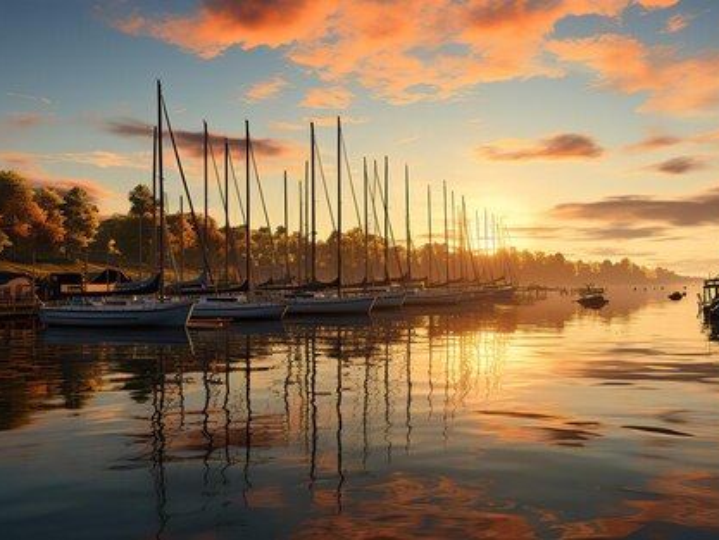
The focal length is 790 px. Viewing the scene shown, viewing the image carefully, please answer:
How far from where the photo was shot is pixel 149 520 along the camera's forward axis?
10.3 meters

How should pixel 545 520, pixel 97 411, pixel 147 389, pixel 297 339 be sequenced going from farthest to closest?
pixel 297 339
pixel 147 389
pixel 97 411
pixel 545 520

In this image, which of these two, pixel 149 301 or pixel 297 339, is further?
pixel 149 301

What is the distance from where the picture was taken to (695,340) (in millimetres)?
43773

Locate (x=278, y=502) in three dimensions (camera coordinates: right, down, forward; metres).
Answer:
(-1.09, 3.16, 10.89)

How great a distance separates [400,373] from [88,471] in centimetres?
1514

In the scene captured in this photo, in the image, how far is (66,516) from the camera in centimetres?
1055

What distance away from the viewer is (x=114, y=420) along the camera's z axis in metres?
18.2

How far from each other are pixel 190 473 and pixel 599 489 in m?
6.27

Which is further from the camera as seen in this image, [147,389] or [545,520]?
[147,389]

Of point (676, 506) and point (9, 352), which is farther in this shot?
point (9, 352)

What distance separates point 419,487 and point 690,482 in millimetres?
4090

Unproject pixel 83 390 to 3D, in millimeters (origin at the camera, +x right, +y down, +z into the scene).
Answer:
(-7926, 3485, 23597)

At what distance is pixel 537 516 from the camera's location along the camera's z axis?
10.0 m

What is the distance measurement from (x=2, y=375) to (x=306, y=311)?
143 feet

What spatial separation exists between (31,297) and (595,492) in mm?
76099

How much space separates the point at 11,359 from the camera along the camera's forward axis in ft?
111

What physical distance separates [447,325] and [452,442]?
148 ft

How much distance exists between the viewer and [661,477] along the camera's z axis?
11963mm

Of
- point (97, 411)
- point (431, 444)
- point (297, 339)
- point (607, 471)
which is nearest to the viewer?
point (607, 471)

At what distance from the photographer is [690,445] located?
1427cm

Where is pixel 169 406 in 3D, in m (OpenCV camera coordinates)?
(-4.69, 3.39, 20.14)

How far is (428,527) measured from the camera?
31.7ft
